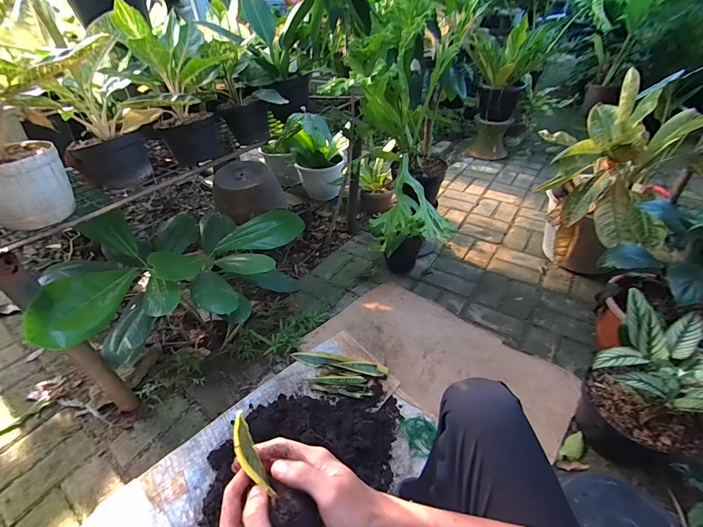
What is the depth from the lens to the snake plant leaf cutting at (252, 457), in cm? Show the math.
Opposite edges: (237, 411), (273, 498)
Real size across the line of sight ≈ 7.9 cm
Size in the image = √((273 − 237)² + (498 − 411)²) = 94 px
Focal length ≈ 320 px
Distance = focal length × real size ÷ size in the image = 320 × 7.9 ÷ 94 = 26.9 cm
